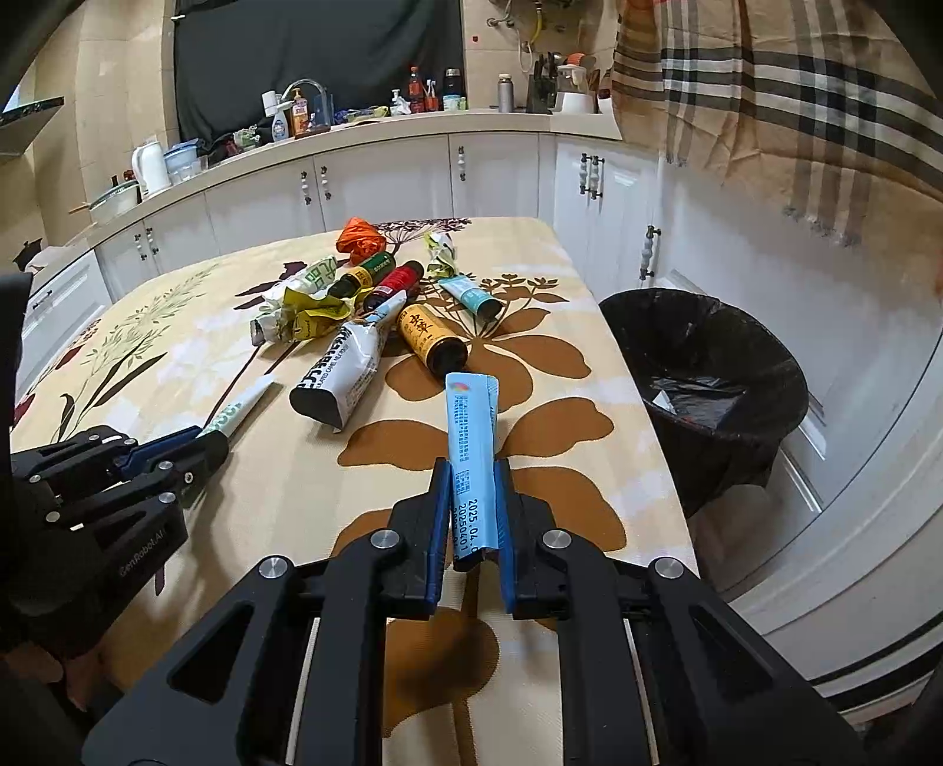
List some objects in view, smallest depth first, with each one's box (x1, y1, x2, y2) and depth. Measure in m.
blue tube: [446, 373, 498, 572]; 0.144 m
white squeezed tube: [289, 290, 407, 431]; 0.151 m
white squeezed tube: [200, 374, 275, 438]; 0.162 m
yellow brown bottle: [398, 304, 468, 379]; 0.187 m
blue tube: [438, 275, 503, 321]; 0.214 m
yellow crumpled wrapper: [283, 288, 355, 341]; 0.224 m
red bottle: [362, 260, 424, 312]; 0.257 m
green bottle: [328, 252, 396, 299]; 0.279 m
orange crumpled wrapper: [336, 217, 387, 266]; 0.325 m
black trash can: [601, 288, 808, 517]; 0.394 m
yellow brown bottle: [291, 88, 309, 136]; 1.192 m
red bottle: [407, 66, 426, 113]; 1.252 m

